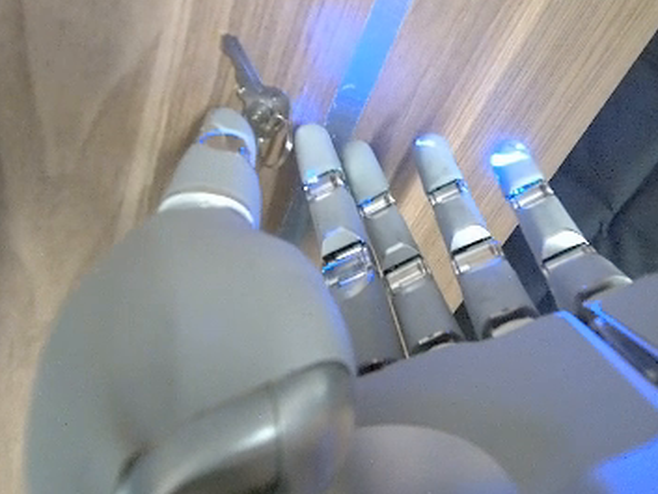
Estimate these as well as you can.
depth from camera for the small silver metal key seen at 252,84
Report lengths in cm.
14.9 centimetres
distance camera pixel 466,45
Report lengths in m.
0.199 metres
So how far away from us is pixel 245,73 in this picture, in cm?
14.5 centimetres
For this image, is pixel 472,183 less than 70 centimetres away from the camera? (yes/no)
Yes
